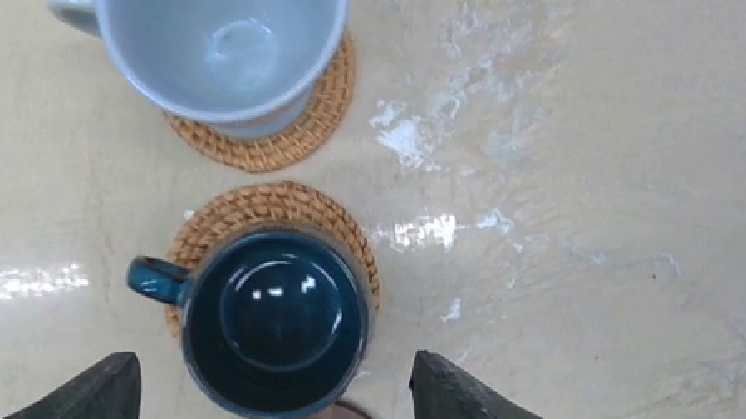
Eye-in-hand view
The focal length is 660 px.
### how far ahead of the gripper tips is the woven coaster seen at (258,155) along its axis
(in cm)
around 17.5 cm

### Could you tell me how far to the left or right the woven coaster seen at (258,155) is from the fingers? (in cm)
left 1.0 cm

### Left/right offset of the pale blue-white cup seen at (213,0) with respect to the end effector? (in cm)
left 2.7 cm

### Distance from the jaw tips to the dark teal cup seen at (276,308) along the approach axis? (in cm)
around 10.7 cm

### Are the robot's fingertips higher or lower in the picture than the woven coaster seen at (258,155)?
lower

